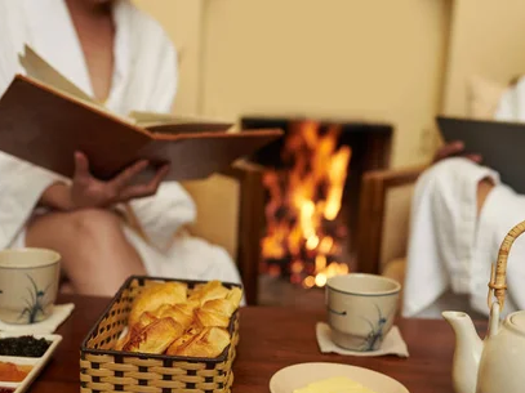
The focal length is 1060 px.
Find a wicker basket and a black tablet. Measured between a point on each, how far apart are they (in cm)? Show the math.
Wicker basket: pixel (152, 370), depth ≈ 93.8 cm
Black tablet: pixel (524, 157), depth ≈ 168.3 cm
Offset across the image ≈ 55.8 cm
Depth offset = 168.3 - 93.8 = 74.5 cm
Distance = √(offset across the image² + depth offset²) = √(55.8² + 74.5²) = 93.1 cm
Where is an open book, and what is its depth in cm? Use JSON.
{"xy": [102, 132], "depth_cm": 127.0}
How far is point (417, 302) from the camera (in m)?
1.732
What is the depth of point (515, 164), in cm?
172.0
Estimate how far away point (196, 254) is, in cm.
172.8
